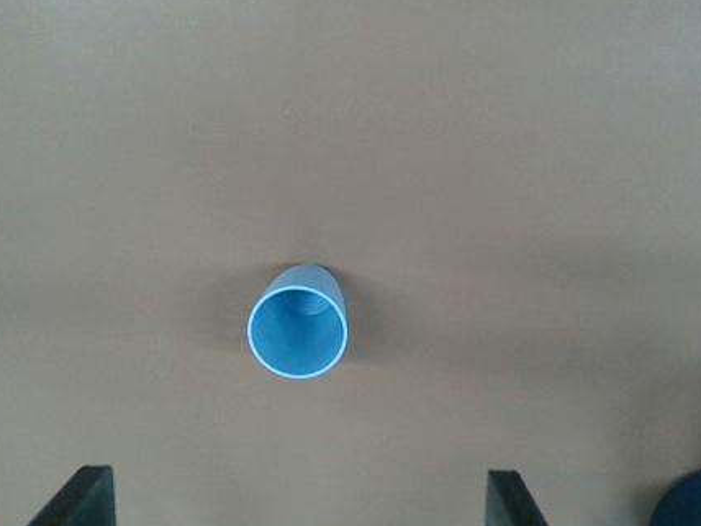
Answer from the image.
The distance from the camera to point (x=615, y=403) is 62.8 cm.
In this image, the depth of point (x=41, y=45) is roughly 54.0 cm.
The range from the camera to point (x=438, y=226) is 57.9 cm.
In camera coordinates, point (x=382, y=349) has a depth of 61.5 cm.
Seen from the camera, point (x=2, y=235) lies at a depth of 59.0 cm.
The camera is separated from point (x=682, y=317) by 60.0 cm.
